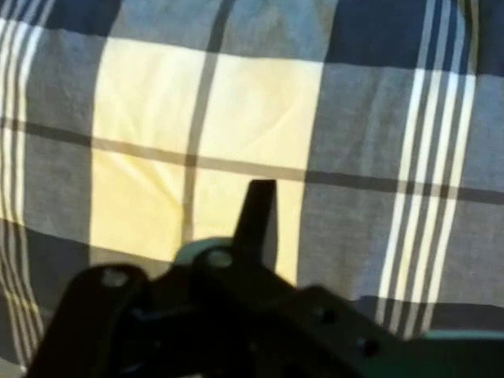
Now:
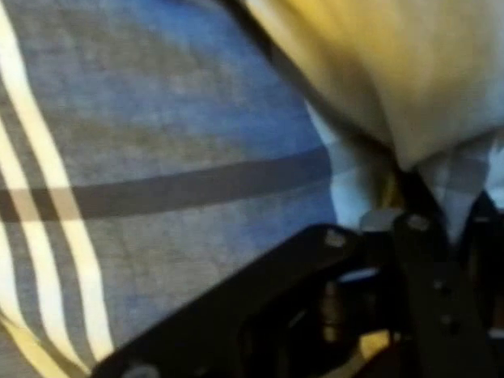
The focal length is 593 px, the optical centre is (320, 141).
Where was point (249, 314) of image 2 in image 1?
on the gripper
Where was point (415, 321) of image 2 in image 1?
on the gripper
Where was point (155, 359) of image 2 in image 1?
on the gripper
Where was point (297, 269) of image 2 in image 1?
on the gripper
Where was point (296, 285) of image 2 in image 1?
on the gripper
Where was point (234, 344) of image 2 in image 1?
on the gripper
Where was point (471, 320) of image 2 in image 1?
on the gripper
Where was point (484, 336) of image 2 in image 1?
on the gripper
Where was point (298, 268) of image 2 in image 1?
on the gripper
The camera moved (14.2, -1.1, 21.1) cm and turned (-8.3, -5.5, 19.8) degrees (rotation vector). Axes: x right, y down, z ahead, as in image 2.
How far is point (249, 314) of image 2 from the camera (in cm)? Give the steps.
Match in image 1: it moves with the camera, so can't triangulate
Depth by eye ≈ 9.7 cm
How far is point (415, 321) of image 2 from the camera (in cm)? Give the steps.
Match in image 1: it moves with the camera, so can't triangulate
Depth by eye ≈ 8.9 cm
